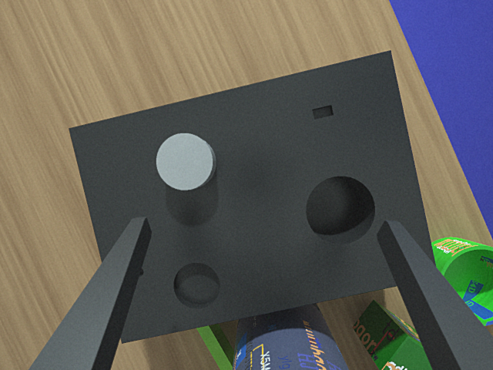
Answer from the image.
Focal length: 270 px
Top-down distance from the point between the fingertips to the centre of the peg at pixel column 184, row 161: 4.7 centimeters
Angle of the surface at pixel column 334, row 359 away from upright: 0 degrees
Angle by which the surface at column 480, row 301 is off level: 88 degrees
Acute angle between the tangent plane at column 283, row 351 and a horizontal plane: 90 degrees
